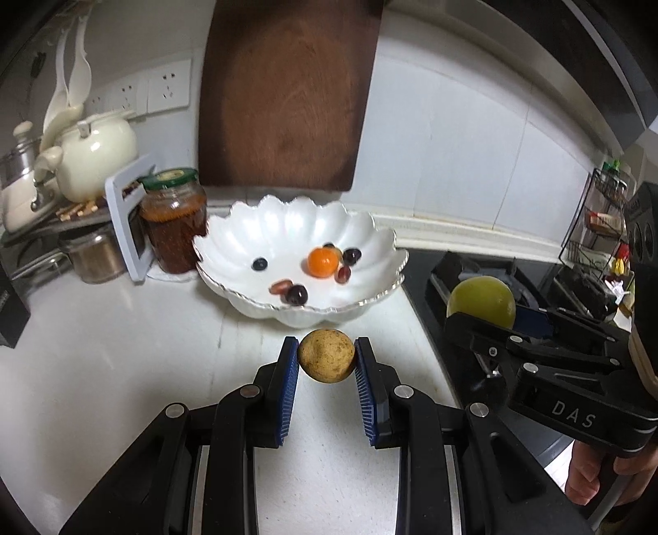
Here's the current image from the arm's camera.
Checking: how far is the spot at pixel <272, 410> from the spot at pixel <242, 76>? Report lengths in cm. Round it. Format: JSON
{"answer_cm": 42}
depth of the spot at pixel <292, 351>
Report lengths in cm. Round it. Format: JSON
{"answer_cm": 11}
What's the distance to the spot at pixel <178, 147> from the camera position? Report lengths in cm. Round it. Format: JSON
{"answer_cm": 35}
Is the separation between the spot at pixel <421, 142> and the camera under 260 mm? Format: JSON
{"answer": false}
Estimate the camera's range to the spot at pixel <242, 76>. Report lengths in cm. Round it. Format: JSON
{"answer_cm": 28}
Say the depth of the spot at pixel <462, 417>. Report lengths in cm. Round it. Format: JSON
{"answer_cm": 6}
